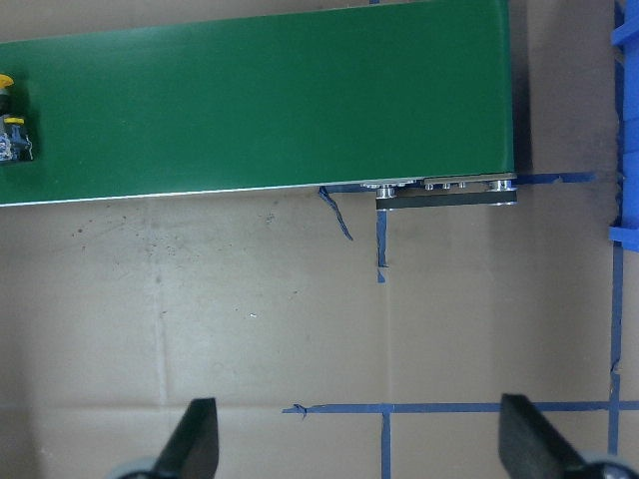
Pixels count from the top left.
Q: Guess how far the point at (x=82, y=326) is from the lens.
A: 52.2 centimeters.
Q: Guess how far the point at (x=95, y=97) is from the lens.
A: 42.3 centimeters.
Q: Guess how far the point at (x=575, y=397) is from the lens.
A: 48.8 centimeters.
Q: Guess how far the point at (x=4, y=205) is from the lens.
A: 43.8 centimeters.
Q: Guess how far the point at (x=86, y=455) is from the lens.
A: 53.6 centimeters.
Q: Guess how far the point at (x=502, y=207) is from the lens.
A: 47.5 centimeters.
